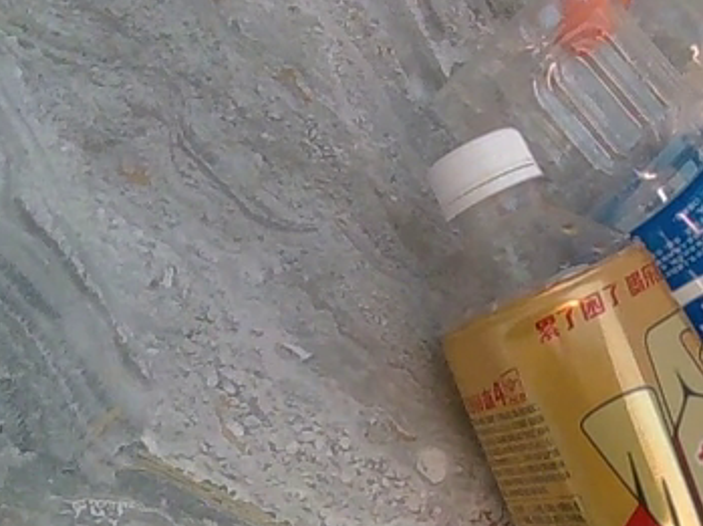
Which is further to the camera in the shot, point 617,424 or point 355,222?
point 355,222

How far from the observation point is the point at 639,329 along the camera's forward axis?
0.198 metres

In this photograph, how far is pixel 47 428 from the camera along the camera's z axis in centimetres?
19.1

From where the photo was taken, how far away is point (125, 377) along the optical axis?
20.3cm

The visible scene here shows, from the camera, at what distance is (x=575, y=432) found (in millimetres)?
195

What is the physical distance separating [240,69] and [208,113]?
0.066 ft

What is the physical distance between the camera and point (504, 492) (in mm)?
221

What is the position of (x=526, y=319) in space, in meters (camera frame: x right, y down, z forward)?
(0.044, 0.014, 0.199)

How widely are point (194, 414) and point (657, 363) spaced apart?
0.120 meters

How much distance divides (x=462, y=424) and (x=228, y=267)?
0.282 feet

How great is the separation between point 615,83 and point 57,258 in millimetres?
163

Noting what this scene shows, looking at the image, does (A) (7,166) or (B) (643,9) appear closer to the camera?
(A) (7,166)

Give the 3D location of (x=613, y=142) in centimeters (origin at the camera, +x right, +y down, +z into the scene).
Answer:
(7.7, -3.5, 23.2)

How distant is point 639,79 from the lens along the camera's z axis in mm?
231

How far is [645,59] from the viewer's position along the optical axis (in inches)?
9.43

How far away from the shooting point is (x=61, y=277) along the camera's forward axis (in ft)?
0.672

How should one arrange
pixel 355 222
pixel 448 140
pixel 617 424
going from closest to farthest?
pixel 617 424, pixel 355 222, pixel 448 140
